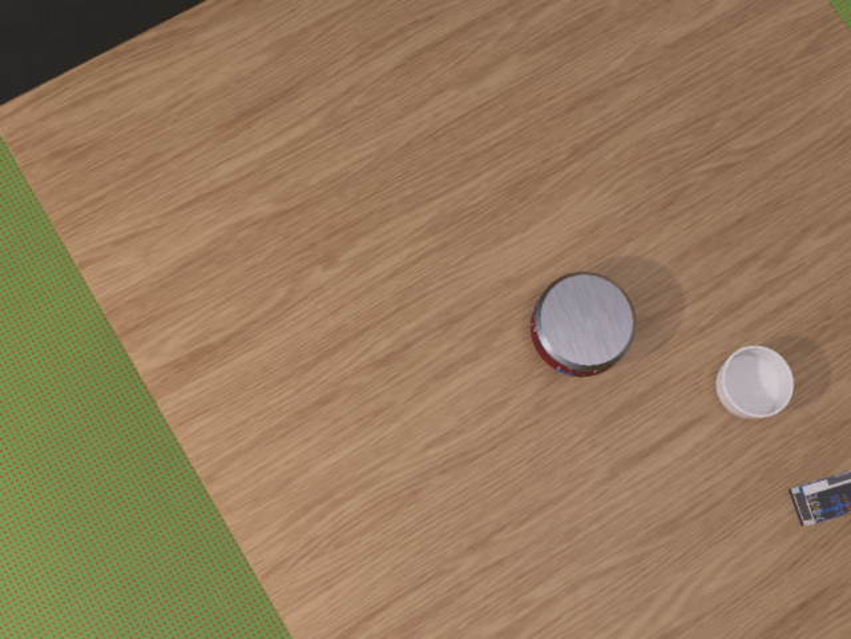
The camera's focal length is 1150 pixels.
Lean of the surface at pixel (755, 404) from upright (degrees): 90°
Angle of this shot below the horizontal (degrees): 76°
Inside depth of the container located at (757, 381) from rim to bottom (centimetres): 2 centimetres
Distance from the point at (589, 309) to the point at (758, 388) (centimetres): 16 centimetres
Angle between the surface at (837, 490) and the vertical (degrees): 90°
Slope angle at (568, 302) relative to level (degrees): 0°
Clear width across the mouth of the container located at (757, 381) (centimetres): 6 centimetres
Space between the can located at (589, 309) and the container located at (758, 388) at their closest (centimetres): 8 centimetres
